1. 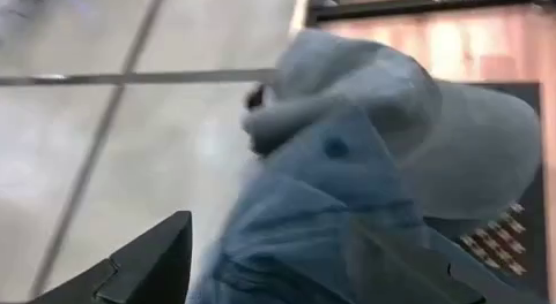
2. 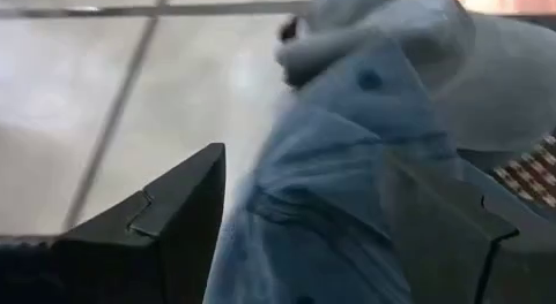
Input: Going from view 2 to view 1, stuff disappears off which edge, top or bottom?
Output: Bottom.
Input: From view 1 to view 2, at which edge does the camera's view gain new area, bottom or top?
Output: Bottom.
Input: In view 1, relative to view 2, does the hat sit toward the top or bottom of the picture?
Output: Bottom.
